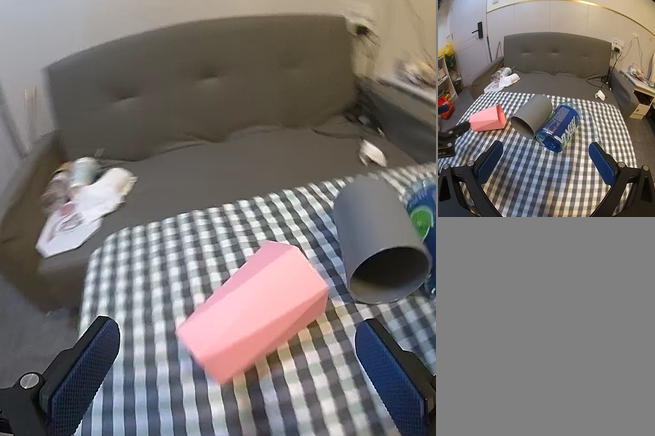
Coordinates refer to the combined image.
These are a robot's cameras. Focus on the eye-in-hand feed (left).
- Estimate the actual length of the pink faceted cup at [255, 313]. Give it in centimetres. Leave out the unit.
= 9.6
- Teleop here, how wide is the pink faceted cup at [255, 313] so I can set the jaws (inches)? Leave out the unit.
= 2.3
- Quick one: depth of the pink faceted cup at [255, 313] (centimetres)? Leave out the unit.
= 17.3
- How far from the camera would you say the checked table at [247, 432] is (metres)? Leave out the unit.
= 0.159
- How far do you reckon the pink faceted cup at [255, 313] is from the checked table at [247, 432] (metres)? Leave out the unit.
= 0.083
